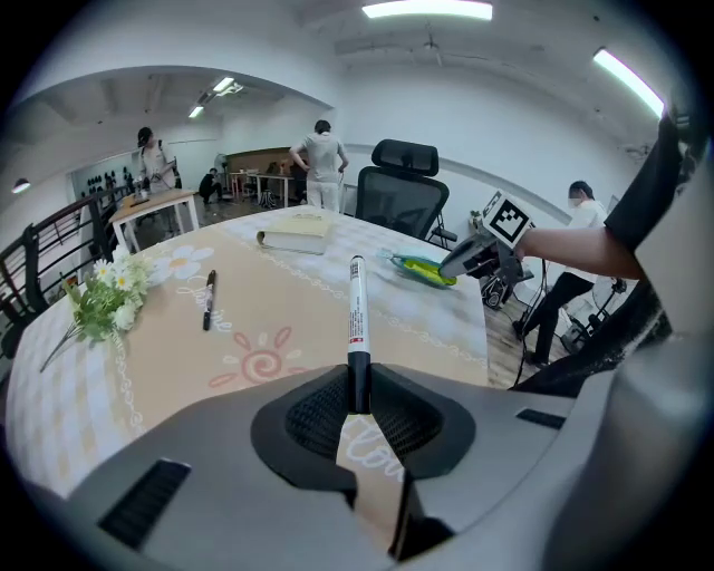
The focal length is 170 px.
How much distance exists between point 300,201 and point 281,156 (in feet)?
4.978

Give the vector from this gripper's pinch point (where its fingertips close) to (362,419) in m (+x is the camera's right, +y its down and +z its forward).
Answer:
(-0.002, 0.080, 0.028)

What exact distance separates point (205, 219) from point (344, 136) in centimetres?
326.9

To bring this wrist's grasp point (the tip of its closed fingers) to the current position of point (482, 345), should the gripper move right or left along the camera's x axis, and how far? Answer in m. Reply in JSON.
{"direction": "right", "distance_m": 0.202}

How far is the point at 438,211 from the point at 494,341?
53.95 inches

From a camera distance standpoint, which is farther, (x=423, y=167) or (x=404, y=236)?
(x=423, y=167)

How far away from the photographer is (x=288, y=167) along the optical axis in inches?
131.93

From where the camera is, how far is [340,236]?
495 millimetres

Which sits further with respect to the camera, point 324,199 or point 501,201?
point 324,199

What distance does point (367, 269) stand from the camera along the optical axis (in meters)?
0.365

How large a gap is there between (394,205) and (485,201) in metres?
2.491

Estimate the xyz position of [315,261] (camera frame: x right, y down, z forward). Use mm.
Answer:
(-89, -48, 356)

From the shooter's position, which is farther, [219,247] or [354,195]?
[354,195]

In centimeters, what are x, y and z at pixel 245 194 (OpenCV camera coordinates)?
(-330.2, -268.2, 417.3)

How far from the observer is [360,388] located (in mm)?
99

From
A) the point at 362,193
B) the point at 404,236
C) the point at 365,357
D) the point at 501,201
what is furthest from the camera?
the point at 362,193

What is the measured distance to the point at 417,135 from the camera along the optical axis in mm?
2187

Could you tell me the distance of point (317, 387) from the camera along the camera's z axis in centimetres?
7.4

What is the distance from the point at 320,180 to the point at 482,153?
2544 millimetres

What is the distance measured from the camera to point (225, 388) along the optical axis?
132 mm

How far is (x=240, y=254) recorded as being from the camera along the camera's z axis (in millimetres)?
335

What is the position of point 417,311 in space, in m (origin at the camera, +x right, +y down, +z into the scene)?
(0.106, 0.048, 0.278)

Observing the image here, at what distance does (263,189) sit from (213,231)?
4645 millimetres

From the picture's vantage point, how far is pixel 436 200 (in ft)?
2.707

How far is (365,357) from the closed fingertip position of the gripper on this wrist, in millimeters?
3

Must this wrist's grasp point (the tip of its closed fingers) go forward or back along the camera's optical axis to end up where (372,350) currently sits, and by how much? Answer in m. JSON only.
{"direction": "forward", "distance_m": 0.095}

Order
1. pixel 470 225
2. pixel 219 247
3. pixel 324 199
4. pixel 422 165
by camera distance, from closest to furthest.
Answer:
pixel 219 247 < pixel 422 165 < pixel 324 199 < pixel 470 225
